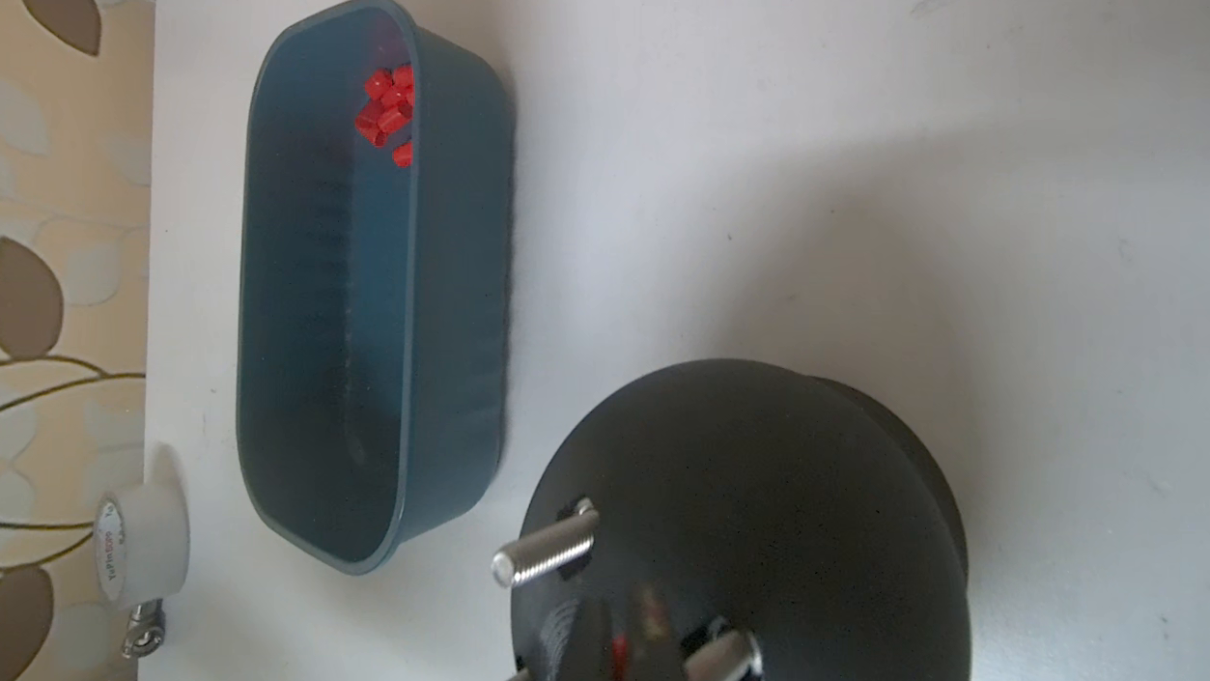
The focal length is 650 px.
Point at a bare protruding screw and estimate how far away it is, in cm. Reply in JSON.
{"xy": [557, 544], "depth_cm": 14.2}
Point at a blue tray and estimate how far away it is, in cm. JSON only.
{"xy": [377, 245], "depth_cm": 40.4}
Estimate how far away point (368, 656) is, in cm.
40.3
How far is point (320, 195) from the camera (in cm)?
40.0
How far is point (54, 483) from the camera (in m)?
0.659
